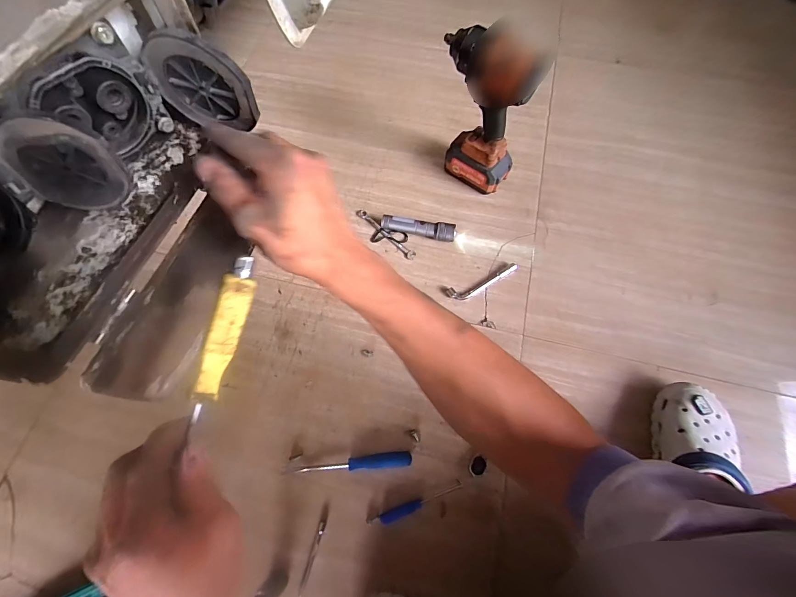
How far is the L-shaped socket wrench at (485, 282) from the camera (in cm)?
68.8
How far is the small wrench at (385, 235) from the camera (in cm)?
73.9
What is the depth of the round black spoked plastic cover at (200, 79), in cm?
26.4
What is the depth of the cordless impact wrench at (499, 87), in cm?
66.2
